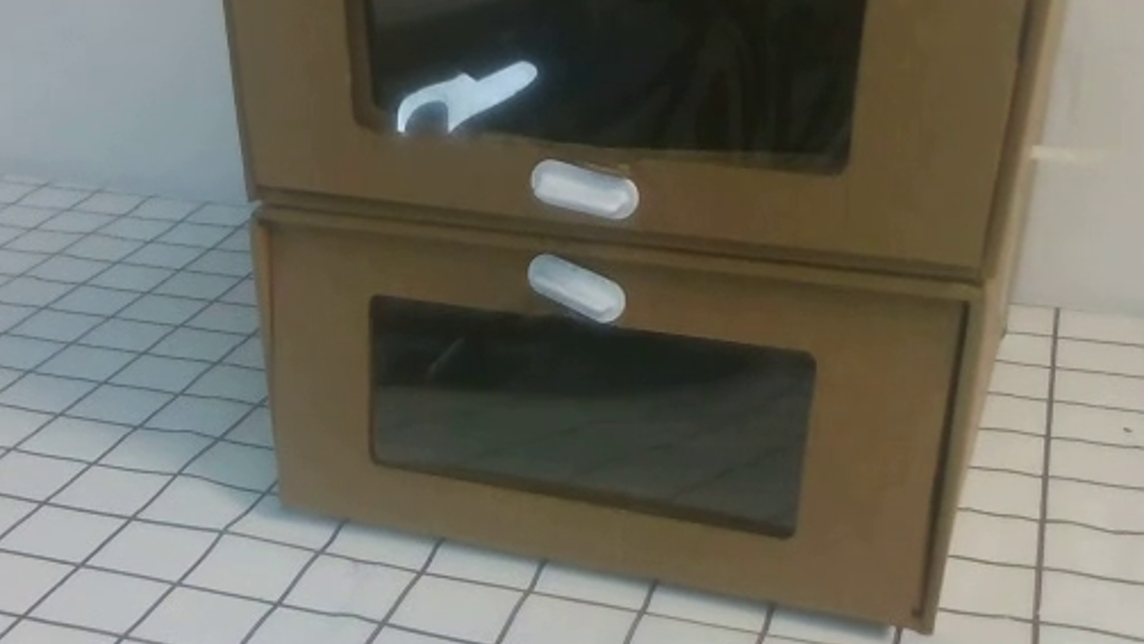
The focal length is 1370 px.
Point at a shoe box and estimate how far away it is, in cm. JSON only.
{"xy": [944, 76], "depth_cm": 41.8}
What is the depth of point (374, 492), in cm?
60.1
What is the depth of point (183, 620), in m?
0.556
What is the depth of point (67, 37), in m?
1.007
